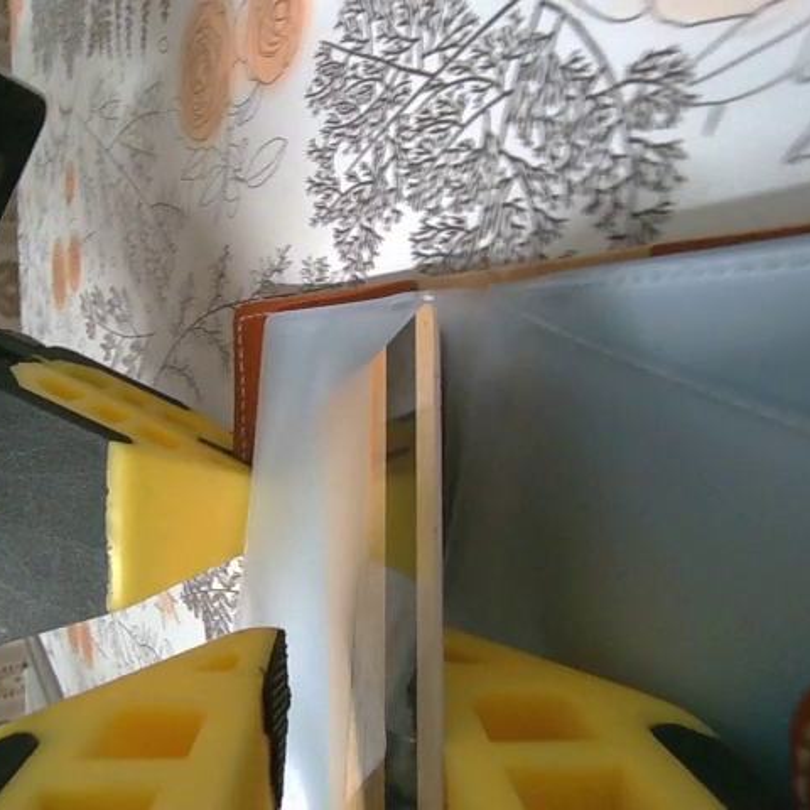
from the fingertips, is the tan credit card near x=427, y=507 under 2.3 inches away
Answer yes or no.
yes
